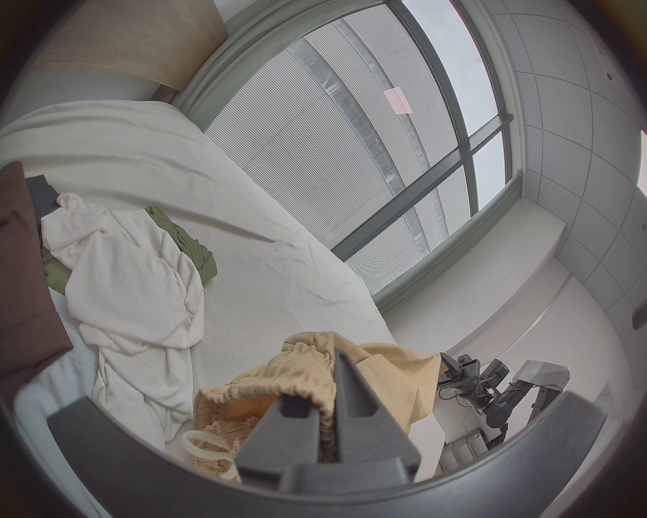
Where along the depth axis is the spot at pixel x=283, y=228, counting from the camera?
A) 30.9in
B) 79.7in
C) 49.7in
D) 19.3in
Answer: A) 30.9in
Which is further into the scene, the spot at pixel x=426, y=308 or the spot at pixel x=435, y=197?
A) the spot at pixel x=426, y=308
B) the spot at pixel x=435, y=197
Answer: A) the spot at pixel x=426, y=308
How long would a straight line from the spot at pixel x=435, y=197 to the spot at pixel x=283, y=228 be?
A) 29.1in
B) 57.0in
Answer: B) 57.0in
